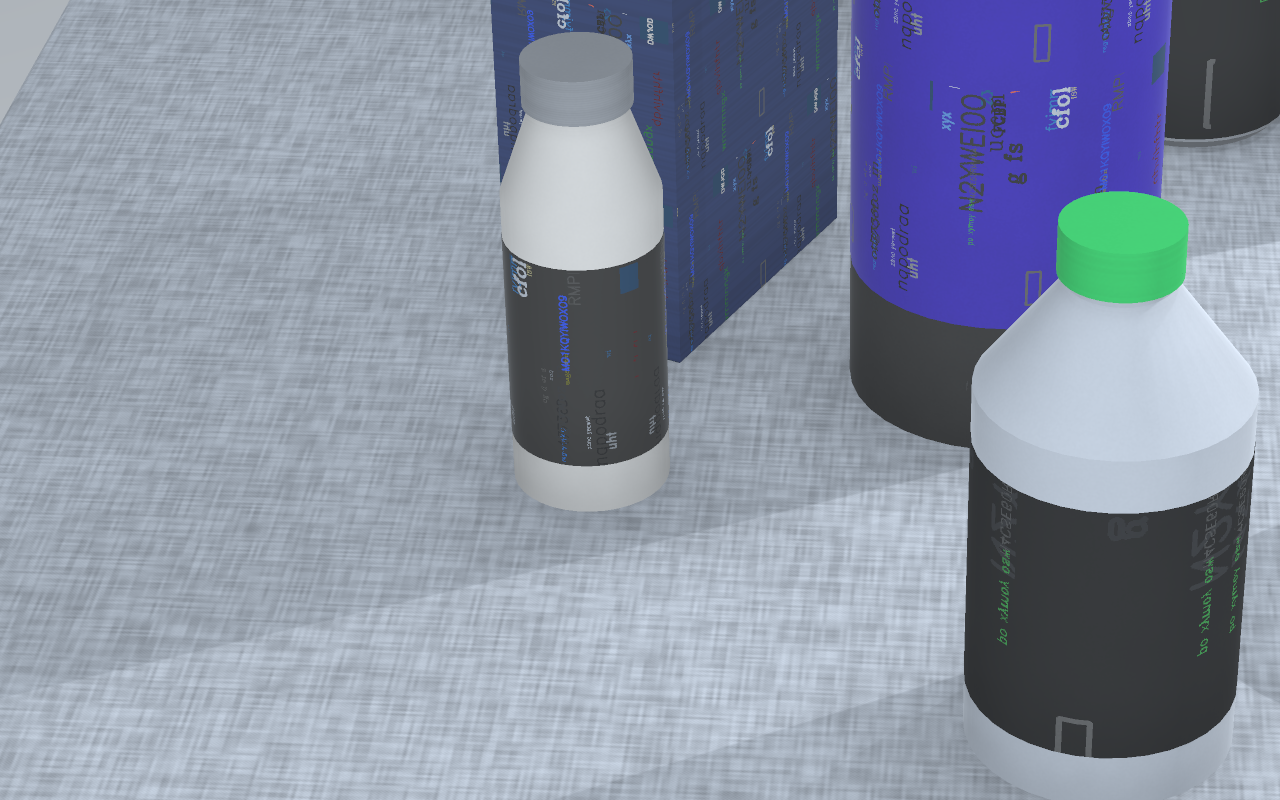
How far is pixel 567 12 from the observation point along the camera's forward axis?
1009 mm

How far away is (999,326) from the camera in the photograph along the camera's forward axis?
98.5cm

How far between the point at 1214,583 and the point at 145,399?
34.8 centimetres

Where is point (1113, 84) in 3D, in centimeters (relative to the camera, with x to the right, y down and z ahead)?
(12.7, -8.5, 95.4)

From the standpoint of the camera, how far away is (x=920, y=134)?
964 millimetres

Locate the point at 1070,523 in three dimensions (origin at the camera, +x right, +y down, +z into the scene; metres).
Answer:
(0.100, 0.029, 0.827)

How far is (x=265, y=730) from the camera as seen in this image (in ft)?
2.96

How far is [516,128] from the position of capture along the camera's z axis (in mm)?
1040

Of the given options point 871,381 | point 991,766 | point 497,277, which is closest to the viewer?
point 991,766

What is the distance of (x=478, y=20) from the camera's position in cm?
125.4

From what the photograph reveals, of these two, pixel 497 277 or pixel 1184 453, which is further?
pixel 497 277

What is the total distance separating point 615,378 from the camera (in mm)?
964

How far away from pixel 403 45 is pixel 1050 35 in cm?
35.7

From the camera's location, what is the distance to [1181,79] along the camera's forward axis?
1142mm

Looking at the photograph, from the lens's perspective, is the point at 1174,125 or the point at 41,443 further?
the point at 1174,125

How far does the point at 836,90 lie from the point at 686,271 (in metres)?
0.10

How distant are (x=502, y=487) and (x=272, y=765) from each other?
0.447ft
